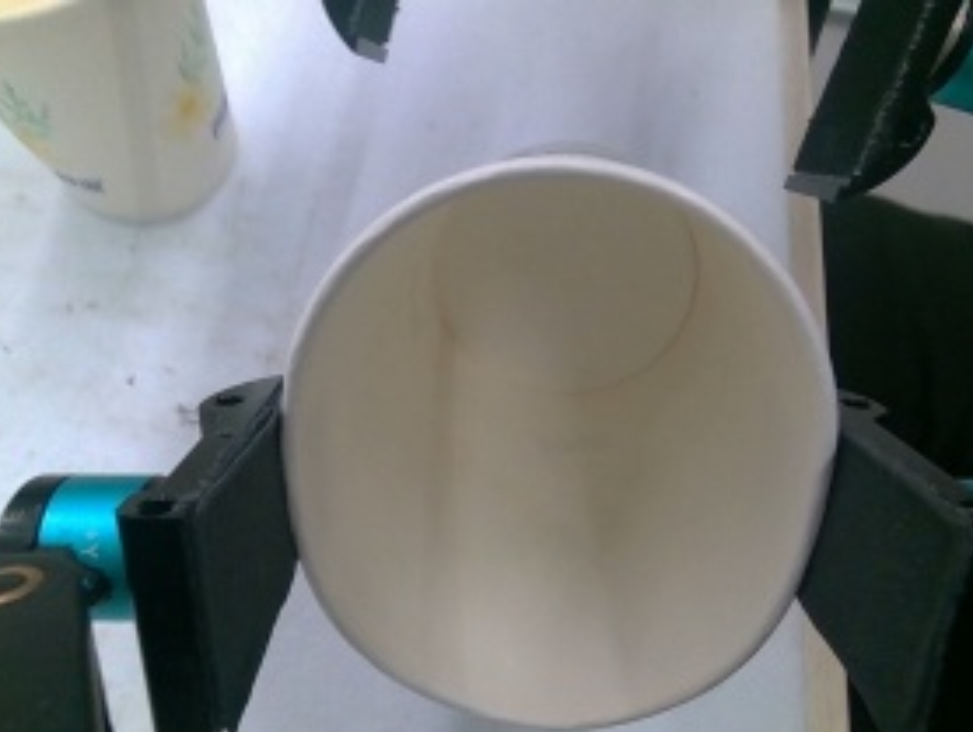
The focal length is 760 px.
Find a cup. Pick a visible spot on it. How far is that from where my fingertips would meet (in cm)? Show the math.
Where the fingertips would meet: at (530, 470), depth: about 11.4 cm
Cup: at (561, 436), depth: about 15.0 cm
Ahead = object depth - fingertip depth = 15.0 - 11.4 = 3.6 cm
Right of the fingertips: about 0.9 cm
Down from the fingertips: about -0.4 cm
Total distance = sqrt(ahead^2 + right^2 + down^2) = sqrt(3.6^2 + 0.9^2 + (-0.4)^2) = 3.7 cm
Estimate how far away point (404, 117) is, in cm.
24.0
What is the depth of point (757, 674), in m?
0.184
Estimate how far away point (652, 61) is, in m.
0.249
